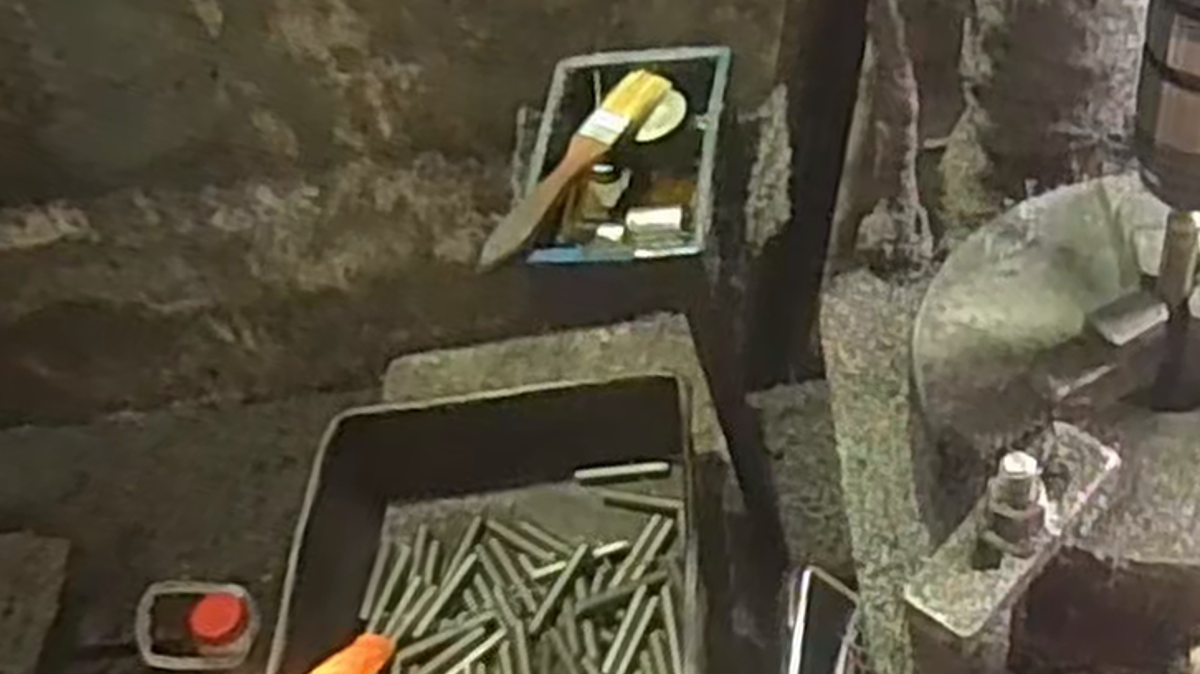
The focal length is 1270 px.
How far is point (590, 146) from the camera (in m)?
0.633
